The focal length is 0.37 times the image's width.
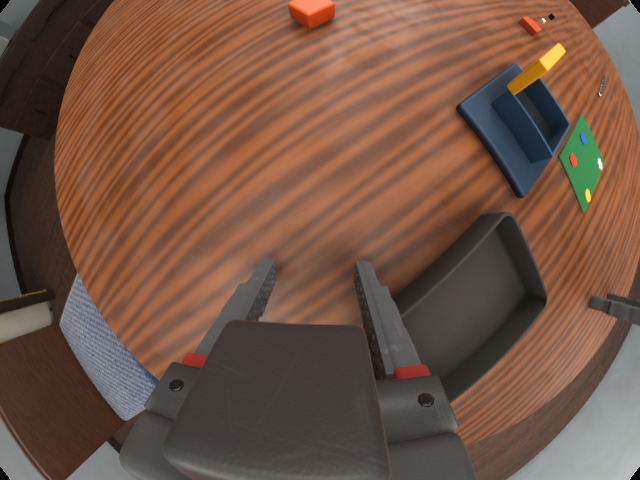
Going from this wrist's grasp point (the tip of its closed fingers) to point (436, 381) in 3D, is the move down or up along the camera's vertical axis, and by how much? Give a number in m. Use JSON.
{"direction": "down", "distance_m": 0.018}

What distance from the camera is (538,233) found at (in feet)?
0.53

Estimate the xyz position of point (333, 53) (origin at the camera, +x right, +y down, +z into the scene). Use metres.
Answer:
(0.012, -0.163, 0.161)

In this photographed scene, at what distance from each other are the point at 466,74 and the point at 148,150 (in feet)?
1.03

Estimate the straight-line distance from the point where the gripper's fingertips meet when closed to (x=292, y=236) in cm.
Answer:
3.0

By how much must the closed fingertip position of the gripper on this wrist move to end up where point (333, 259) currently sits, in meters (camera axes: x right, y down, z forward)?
(0.013, -0.008, 0.002)

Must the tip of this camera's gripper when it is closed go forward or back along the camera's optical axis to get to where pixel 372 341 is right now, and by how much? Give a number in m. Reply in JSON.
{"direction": "back", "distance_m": 0.073}

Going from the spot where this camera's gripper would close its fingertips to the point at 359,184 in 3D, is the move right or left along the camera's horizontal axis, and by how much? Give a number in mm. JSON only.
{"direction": "right", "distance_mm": 32}

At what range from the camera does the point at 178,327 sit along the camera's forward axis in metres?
0.18

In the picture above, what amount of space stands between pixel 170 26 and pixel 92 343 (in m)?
0.91

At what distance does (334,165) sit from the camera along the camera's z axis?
0.17 meters

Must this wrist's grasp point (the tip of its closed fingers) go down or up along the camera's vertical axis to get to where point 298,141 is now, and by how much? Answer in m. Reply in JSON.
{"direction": "up", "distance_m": 0.096}

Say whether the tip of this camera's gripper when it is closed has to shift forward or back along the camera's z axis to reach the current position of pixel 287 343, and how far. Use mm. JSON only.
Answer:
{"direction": "back", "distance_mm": 125}

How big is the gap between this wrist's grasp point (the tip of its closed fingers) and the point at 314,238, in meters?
0.02

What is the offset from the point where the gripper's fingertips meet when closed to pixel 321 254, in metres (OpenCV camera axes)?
(0.005, -0.012, 0.002)

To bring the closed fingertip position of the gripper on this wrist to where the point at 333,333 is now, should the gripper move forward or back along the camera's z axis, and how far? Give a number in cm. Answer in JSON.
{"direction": "back", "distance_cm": 12.2}

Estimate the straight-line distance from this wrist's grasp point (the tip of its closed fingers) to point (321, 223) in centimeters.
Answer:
3.4

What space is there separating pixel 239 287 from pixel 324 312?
0.240 ft

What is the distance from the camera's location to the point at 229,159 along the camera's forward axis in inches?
6.66

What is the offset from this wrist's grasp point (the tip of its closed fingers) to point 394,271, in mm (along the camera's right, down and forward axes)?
(59, 1, 1)
